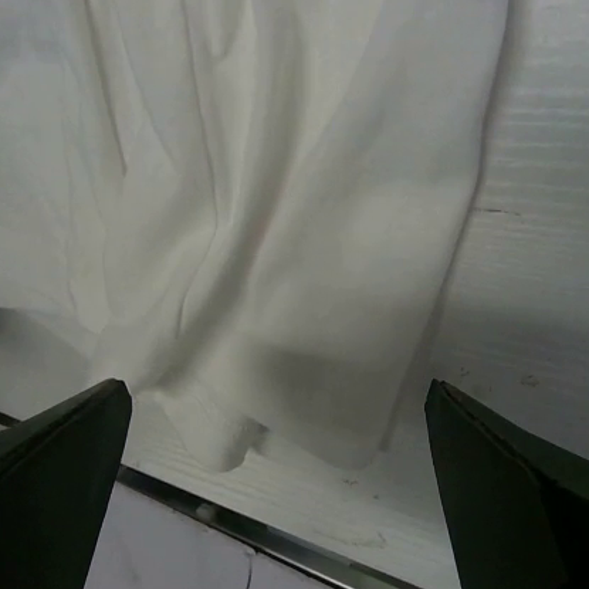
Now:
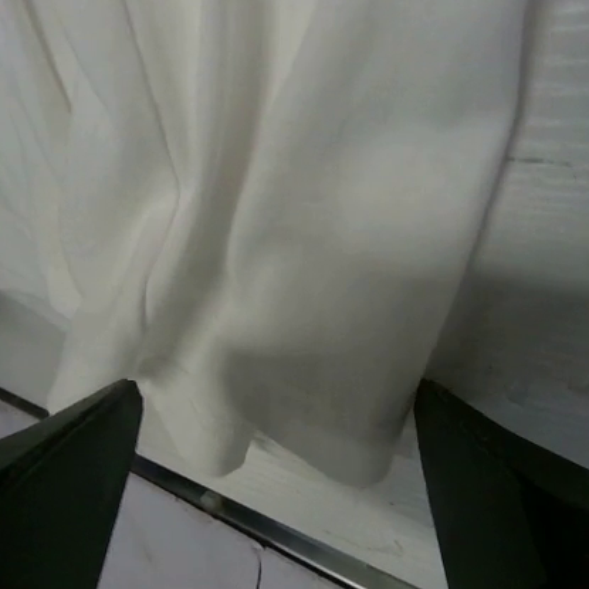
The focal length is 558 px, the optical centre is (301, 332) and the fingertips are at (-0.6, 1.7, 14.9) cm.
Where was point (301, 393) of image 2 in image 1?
[304, 396]
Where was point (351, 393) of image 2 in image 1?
[348, 394]
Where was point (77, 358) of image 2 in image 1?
[110, 368]
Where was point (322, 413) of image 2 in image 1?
[321, 412]
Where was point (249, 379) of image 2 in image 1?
[258, 385]
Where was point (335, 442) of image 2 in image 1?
[333, 437]
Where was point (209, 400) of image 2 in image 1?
[220, 403]
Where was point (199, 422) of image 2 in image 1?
[210, 422]
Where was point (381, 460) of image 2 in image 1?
[368, 451]
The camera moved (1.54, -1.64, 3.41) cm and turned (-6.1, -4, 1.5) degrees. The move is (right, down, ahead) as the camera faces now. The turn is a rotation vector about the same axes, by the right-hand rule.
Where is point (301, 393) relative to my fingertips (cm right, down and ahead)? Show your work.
Same point in image 1: (304, 396)
Lens distortion: small
Corrected for the turn = (304, 396) rotated by (6.1, 4, -1.5) degrees = (344, 336)
Disparity in y = 336 − 393 = -57 px
Pixels from centre = 336 − 332 = 4 px
Depth = (focal length × move down − pixels from centre × move ahead) / disparity = (558 × (-1.64) − 4 × 3.41) / (-57) = (-915.12 − 13.64) / (-57) = -928.76 / (-57) = 16.3 cm
Right of the camera = (x − centre x) × depth / focal length = (301 − 301) × 16.3 / 558 = 0.0 cm
Down from the camera = (y − centre y) × depth / focal length = (393 − 332) × 16.3 / 558 = 1.8 cm
From the fingertips = (right, down, depth) − fingertips = (0.0, 1.8, 16.3) − (-0.6, 1.7, 14.9) = (0.6, 0.1, 1.4) cm
If I closed now, would that point be between the fingertips? maybe
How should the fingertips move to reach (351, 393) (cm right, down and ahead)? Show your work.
Same point in image 1: (348, 394)
Lens distortion: small
Corrected for the turn = (348, 394) rotated by (6.1, 4, -1.5) degrees = (388, 333)
Disparity in y = 333 − 393 = -60 px
Pixels from centre = 333 − 332 = 1 px
Depth = (focal length × move down − pixels from centre × move ahead) / disparity = (558 × (-1.64) − 1 × 3.41) / (-60) = (-915.12 − 3.41) / (-60) = -918.53 / (-60) = 15.3 cm
Right of the camera = (x − centre x) × depth / focal length = (351 − 301) × 15.3 / 558 = 1.4 cm
Down from the camera = (y − centre y) × depth / focal length = (393 − 332) × 15.3 / 558 = 1.7 cm
From the fingertips = (right, down, depth) − fingertips = (1.4, 1.7, 15.3) − (-0.6, 1.7, 14.9) = (2.0, 0.0, 0.4) cm
If I closed now, would that point be between the fingertips? maybe
